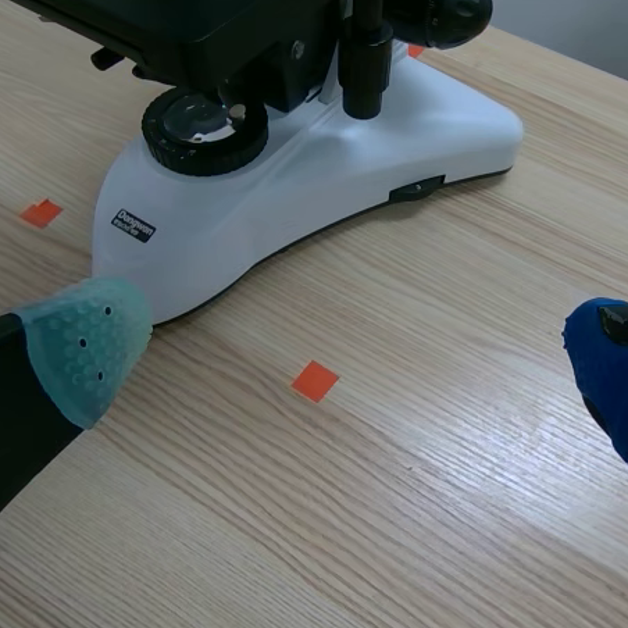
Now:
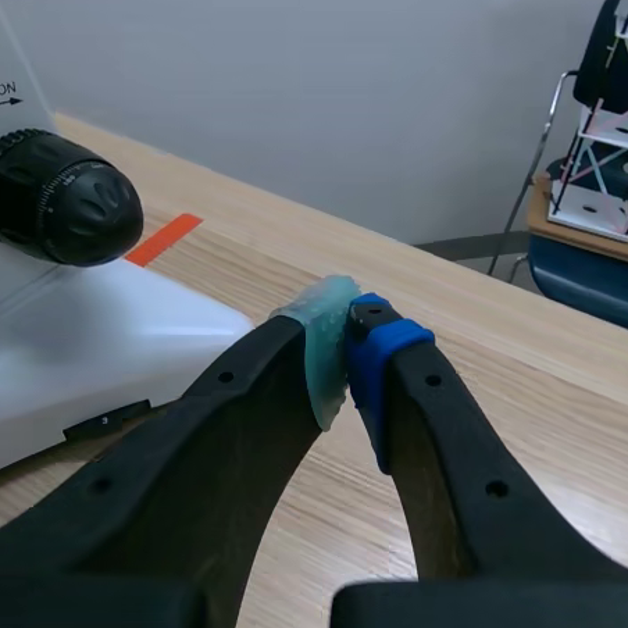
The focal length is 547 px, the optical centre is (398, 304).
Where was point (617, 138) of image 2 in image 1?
out of view
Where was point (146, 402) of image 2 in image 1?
[443, 177]
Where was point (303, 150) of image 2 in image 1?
out of view
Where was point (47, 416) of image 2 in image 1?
[388, 175]
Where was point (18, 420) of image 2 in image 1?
[376, 174]
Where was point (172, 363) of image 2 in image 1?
[471, 145]
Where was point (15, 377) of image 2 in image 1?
[376, 140]
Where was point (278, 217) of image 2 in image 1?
[495, 43]
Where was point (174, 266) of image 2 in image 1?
hidden
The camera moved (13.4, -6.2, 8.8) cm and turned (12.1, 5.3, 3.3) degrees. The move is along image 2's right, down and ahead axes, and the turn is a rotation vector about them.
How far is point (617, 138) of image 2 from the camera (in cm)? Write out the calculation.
In image 1: out of view, so can't triangulate
Depth by eye ≈ 98.3 cm
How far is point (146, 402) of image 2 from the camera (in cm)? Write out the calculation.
In image 1: (443, 177)
Lens distortion: small
Without the rotation = (443, 177) rotated by (-12.1, -5.3, -3.3) degrees = (388, 294)
Disparity in x = 388 − 146 = 242 px
Pixels from centre = 388 − 398 = -10 px
Depth = (focal length × move right − pixels from centre × move ahead) / disparity = (547 × 13.4 − (-10) × 8.8) / 242 = (7329.8 − (-88)) / 242 = 7417.8 / 242 = 30.7 cm
